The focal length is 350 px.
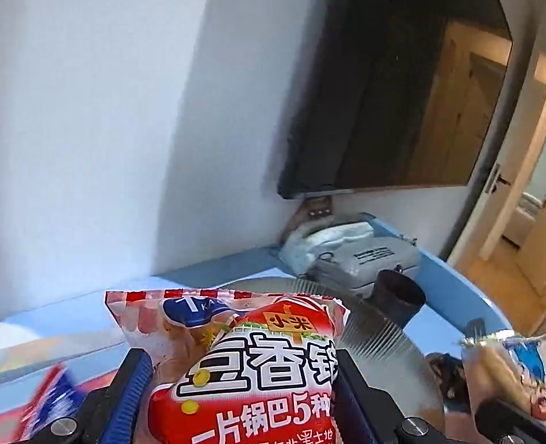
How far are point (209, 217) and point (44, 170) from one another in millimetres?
239

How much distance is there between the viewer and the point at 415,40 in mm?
436

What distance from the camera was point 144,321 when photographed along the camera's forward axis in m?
0.116

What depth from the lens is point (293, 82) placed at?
44.8 centimetres

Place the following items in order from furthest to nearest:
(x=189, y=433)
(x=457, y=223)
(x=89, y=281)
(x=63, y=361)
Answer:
1. (x=457, y=223)
2. (x=89, y=281)
3. (x=63, y=361)
4. (x=189, y=433)

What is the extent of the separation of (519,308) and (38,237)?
318.6 centimetres

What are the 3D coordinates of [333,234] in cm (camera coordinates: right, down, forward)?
(9.8, 1.8, 56.3)

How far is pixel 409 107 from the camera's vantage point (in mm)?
514

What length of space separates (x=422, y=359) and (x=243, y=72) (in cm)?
38.0

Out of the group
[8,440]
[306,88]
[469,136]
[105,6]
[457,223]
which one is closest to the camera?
[8,440]

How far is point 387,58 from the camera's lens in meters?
0.412

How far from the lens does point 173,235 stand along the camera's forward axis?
1.472 ft

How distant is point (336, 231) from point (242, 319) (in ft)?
1.550

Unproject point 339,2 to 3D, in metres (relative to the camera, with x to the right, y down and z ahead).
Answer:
(0.080, -0.245, 0.335)

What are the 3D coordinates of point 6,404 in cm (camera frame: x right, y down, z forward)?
(-21.7, 14.5, 20.0)

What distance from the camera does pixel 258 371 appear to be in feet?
0.298

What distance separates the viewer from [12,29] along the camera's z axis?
0.636ft

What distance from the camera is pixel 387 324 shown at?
0.388 metres

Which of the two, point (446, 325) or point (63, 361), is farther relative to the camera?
point (446, 325)

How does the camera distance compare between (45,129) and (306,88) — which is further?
(306,88)

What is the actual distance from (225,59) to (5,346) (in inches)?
14.82

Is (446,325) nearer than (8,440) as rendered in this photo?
No

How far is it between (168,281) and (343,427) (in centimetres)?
40.5
